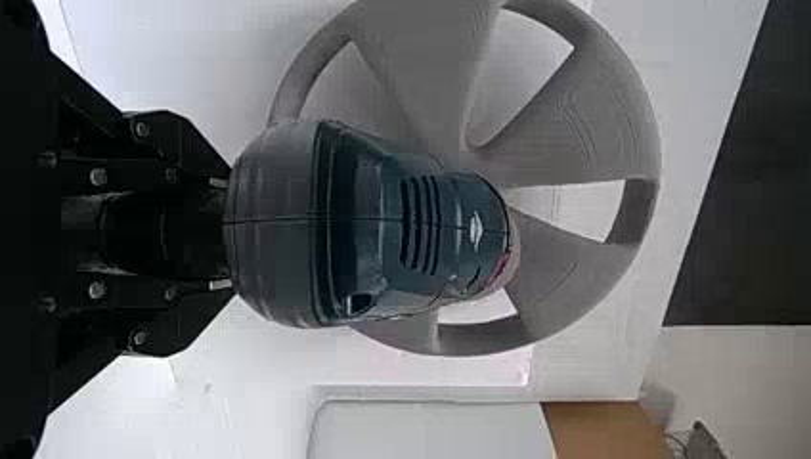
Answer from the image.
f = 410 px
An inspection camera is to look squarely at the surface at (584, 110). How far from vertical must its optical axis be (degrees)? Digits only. 8
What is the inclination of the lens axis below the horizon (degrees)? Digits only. 67
